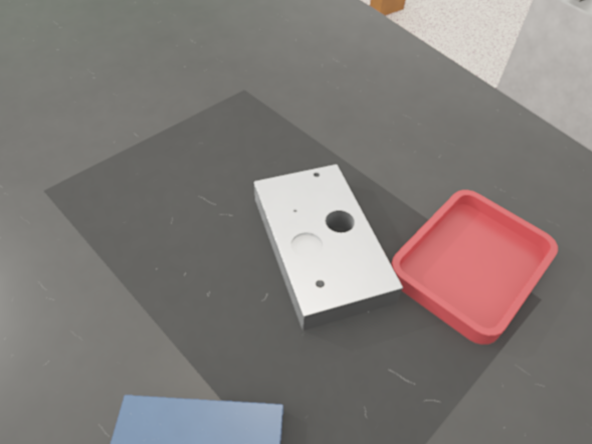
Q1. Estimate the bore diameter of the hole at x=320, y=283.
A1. 1 centimetre

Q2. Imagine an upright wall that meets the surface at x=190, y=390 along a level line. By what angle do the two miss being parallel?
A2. 90 degrees

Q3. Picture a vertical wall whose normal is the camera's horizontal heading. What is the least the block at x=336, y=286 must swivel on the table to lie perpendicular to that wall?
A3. 20 degrees

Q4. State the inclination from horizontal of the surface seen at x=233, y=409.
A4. 0 degrees

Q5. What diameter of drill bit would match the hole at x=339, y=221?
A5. 4 centimetres

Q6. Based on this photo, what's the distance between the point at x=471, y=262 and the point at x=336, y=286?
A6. 18 centimetres

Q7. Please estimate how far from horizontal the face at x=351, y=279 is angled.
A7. 0 degrees

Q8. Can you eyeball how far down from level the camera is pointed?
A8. 51 degrees

